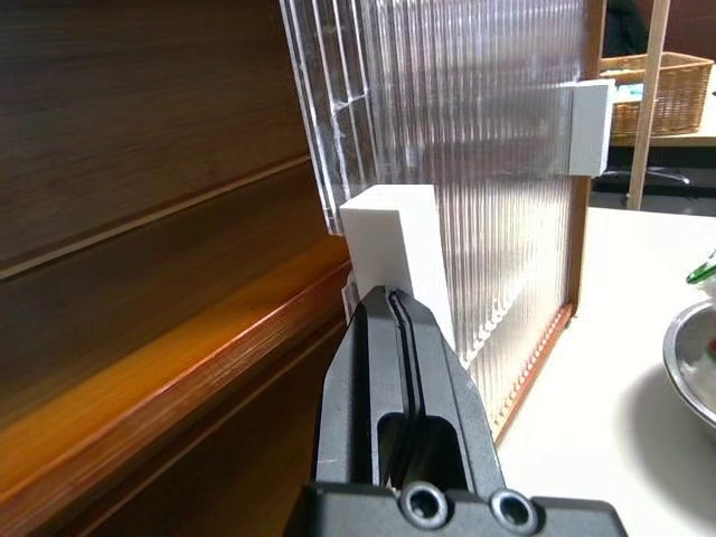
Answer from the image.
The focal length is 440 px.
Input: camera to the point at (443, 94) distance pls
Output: I'd estimate 13.4 centimeters.
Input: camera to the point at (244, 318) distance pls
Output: I'd estimate 14.9 centimeters.
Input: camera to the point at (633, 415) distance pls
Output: I'd estimate 26.4 centimeters.
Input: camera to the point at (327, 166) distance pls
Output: I'd estimate 10.5 centimeters.
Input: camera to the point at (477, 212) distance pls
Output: I'd estimate 16.8 centimeters.
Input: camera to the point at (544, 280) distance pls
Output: I'd estimate 27.5 centimeters.
